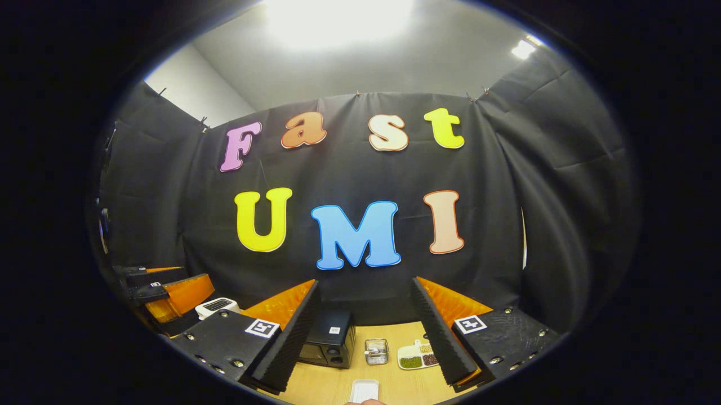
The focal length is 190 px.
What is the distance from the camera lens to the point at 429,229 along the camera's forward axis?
716mm

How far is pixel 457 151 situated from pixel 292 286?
1054 mm

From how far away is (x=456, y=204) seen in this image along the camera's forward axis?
728 mm

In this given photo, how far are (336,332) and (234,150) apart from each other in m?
1.026

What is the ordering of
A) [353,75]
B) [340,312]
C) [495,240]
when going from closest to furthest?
[340,312] < [495,240] < [353,75]

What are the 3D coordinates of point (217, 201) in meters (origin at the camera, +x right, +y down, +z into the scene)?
(-0.714, -0.030, 0.681)

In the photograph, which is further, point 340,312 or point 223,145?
point 223,145

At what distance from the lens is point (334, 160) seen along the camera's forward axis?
772mm

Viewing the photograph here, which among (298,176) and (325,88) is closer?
(298,176)

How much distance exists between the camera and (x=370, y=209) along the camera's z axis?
73.6cm

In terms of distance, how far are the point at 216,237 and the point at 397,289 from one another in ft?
2.893

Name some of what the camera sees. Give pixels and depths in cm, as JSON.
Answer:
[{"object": "wooden table", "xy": [394, 337], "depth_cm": 53.4}]

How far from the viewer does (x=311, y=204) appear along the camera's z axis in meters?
0.737

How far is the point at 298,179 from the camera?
2.448 ft

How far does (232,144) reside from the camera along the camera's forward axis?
74.1 centimetres

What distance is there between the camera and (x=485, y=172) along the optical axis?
719 mm

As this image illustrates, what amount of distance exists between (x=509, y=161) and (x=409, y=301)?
89.5cm

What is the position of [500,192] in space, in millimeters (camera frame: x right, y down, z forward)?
(663, -78, 672)
